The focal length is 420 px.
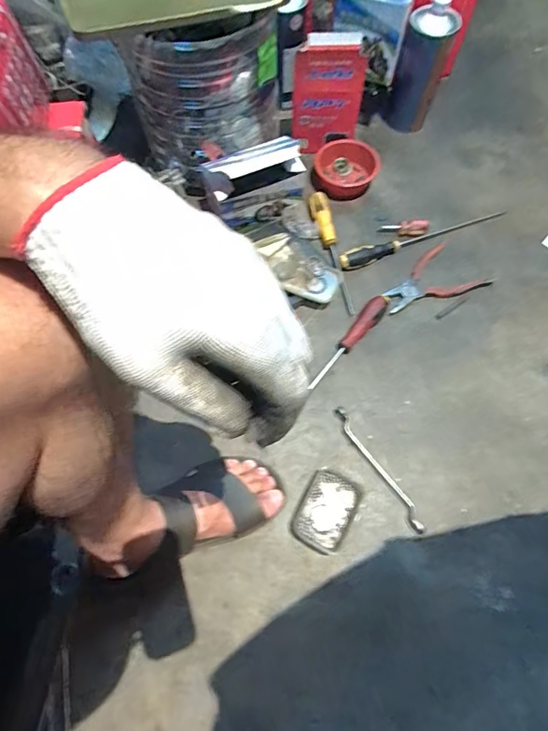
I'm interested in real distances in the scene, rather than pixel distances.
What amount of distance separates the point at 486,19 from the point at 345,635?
135.8 cm

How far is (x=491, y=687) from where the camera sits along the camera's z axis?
1.751 feet

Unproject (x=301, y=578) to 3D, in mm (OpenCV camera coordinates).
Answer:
(36, 274, 571)

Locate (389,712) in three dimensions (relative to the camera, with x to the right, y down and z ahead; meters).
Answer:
(0.134, 0.400, 0.524)

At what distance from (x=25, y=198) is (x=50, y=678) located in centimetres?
60.0

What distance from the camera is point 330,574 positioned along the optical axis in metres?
0.572

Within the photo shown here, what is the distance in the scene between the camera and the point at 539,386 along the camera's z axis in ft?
2.158

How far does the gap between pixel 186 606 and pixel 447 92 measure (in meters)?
1.091

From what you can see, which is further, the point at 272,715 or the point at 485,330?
the point at 485,330

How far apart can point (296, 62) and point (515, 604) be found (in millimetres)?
855

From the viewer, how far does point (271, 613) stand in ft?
1.833

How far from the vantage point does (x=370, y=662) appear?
21.12 inches

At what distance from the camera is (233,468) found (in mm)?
584

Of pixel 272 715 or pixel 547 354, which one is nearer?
pixel 272 715

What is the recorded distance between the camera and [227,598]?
567 mm

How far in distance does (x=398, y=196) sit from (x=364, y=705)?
0.781 meters

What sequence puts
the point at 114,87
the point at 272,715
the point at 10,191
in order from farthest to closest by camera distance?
the point at 114,87, the point at 272,715, the point at 10,191

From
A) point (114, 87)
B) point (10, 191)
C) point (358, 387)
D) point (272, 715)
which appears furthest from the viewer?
point (114, 87)

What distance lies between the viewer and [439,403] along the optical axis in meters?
0.654

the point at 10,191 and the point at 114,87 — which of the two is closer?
the point at 10,191

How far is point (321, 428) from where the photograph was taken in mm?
638

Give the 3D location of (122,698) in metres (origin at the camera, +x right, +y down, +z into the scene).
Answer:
(-0.181, 0.393, 0.530)

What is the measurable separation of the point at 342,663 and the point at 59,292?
22.19 inches
